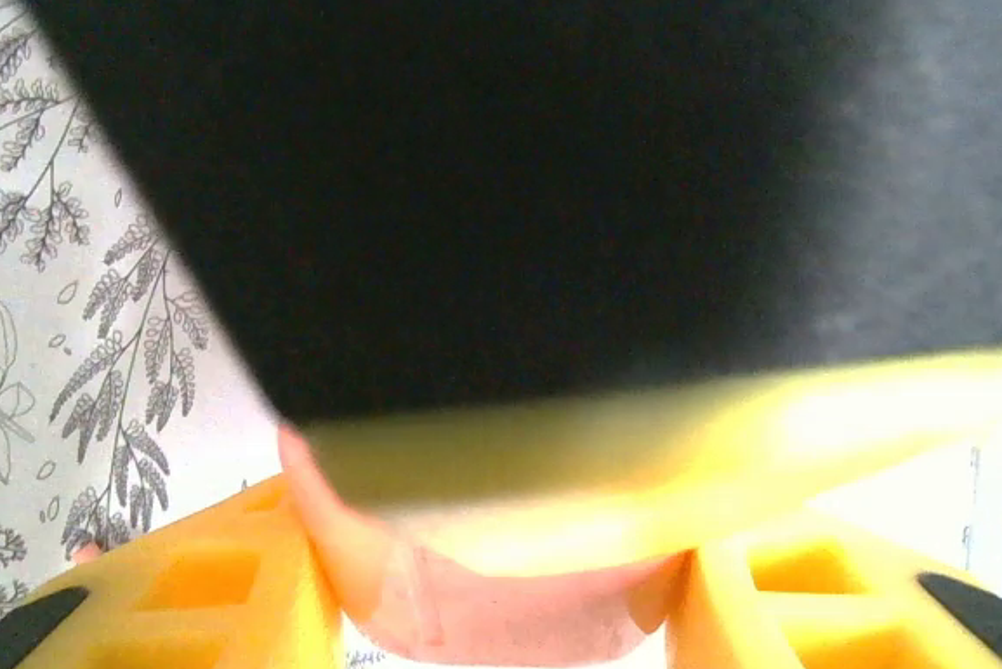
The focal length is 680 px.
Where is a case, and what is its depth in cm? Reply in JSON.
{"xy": [518, 596], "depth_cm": 6.5}
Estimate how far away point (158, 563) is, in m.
0.07
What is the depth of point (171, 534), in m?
0.07
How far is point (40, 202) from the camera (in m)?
0.19
